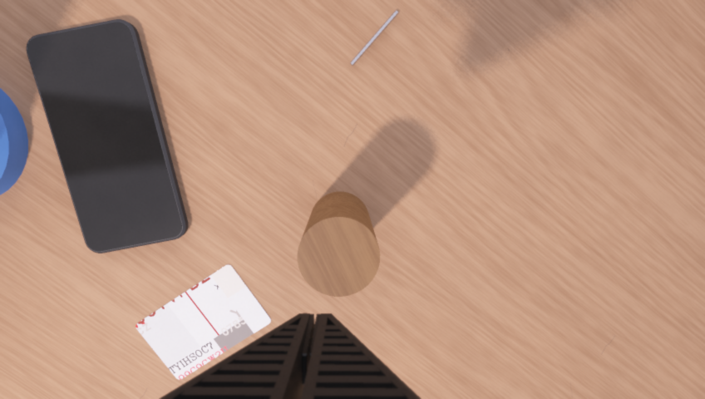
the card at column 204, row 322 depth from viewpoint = 31 cm
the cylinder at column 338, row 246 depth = 21 cm
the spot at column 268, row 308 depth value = 31 cm
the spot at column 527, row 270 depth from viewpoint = 31 cm
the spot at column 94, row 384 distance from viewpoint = 31 cm
